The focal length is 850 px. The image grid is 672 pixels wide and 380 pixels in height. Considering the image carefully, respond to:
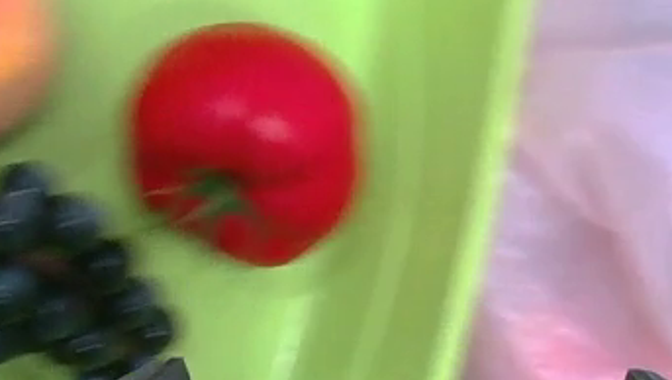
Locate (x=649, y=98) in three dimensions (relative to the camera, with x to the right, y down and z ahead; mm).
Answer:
(108, -32, 286)

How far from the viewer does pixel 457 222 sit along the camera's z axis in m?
0.305

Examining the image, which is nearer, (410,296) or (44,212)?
(44,212)

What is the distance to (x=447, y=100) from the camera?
1.090 feet

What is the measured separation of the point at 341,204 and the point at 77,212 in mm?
82

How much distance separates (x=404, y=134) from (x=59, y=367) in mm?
157

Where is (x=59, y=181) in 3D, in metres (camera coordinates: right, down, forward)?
(-0.095, -0.002, 0.309)

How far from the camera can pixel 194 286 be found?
1.069 ft

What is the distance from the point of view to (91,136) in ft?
1.036

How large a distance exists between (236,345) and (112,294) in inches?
2.76

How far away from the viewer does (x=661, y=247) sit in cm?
27.6

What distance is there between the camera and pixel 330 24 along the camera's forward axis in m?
0.369

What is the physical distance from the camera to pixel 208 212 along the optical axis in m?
0.277

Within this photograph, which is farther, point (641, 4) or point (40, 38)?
point (641, 4)

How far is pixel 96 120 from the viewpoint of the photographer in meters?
0.318

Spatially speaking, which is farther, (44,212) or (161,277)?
(161,277)

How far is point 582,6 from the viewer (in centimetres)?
31.6

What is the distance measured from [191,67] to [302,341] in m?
0.123

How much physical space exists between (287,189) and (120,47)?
0.312 ft

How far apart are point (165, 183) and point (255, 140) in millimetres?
37

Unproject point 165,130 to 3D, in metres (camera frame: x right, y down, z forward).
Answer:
(-0.051, -0.018, 0.272)
